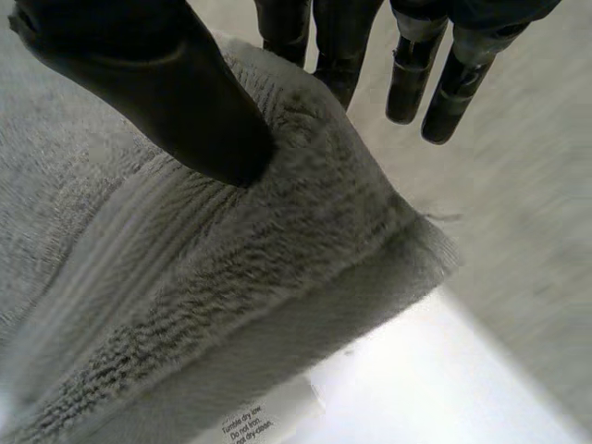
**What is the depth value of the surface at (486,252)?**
20.8 inches

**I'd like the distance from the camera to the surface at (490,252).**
20.7 inches

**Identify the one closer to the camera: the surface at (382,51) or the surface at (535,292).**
the surface at (535,292)

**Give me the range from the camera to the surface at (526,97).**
18.8 inches

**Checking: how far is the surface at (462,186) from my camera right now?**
21.2 inches

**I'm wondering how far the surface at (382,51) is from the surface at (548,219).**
13.8 inches

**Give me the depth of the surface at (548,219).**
18.8 inches

